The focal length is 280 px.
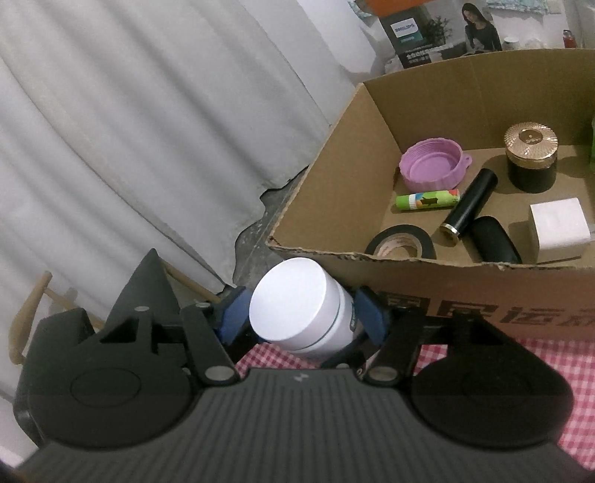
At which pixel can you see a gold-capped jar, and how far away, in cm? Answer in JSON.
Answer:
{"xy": [531, 156], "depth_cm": 18.1}

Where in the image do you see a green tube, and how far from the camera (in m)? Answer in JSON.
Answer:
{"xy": [428, 200], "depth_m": 0.262}

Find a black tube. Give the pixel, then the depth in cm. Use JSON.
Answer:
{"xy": [470, 203], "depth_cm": 22.0}

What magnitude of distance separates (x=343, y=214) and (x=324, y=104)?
1.45 m

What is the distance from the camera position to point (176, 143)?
1.03 m

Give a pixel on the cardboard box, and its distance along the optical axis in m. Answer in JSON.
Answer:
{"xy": [324, 208], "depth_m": 0.219}

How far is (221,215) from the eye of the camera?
4.066 ft

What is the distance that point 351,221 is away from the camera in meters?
0.25

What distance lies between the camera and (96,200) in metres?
0.80

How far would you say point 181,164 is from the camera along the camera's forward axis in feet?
3.48

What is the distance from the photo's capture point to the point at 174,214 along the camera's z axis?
1.04 m

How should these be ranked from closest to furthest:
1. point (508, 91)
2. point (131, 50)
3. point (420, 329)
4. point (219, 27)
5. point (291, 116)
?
point (420, 329), point (508, 91), point (131, 50), point (219, 27), point (291, 116)

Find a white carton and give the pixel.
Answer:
[560,229]

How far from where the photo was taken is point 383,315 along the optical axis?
3.64 inches

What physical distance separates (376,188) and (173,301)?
59.4 centimetres

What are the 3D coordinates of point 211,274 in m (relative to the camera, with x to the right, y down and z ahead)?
(-0.407, 0.192, 1.182)

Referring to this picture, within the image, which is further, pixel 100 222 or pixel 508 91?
pixel 100 222

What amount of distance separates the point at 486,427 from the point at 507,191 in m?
0.27

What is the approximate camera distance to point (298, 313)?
10.8 centimetres

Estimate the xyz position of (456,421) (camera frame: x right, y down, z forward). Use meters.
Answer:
(0.030, 0.038, 0.039)

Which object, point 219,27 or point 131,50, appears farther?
point 219,27

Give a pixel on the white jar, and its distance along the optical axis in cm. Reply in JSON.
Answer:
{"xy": [303, 310], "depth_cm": 10.8}

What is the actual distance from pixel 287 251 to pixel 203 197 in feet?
3.58
